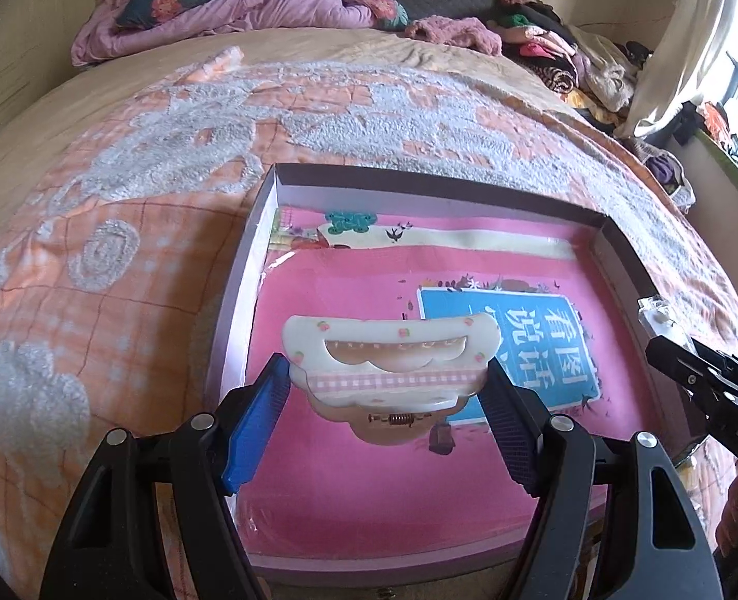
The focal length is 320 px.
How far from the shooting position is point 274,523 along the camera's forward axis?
0.111 m

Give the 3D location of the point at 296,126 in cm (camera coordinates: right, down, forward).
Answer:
(-8.1, -18.8, 30.6)

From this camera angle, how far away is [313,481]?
0.127 metres

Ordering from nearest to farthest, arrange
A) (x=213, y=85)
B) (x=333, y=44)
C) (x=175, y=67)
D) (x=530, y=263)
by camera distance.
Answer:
(x=530, y=263) < (x=213, y=85) < (x=175, y=67) < (x=333, y=44)

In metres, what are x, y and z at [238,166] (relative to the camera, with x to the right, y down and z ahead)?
(-0.117, -0.117, 0.250)

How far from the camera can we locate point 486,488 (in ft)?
0.428

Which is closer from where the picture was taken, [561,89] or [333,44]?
[333,44]

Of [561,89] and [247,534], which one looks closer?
[247,534]

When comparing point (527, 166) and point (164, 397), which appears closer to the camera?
point (164, 397)

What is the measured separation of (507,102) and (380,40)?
57.7 centimetres

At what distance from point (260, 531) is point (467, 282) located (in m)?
0.186

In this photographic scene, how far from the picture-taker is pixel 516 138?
0.401 m

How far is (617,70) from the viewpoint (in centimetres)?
89.1

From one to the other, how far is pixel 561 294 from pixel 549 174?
223 millimetres

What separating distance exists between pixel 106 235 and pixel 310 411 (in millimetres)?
207

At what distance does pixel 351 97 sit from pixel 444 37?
0.978 meters

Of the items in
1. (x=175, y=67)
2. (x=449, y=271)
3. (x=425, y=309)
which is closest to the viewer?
(x=425, y=309)

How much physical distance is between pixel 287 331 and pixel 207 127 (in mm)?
320

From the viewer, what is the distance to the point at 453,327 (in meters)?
0.107

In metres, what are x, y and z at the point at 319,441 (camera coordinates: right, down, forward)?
(-0.023, 0.066, 0.137)

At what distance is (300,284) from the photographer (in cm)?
18.6

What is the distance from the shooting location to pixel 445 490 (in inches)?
5.09

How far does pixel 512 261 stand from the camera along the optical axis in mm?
224
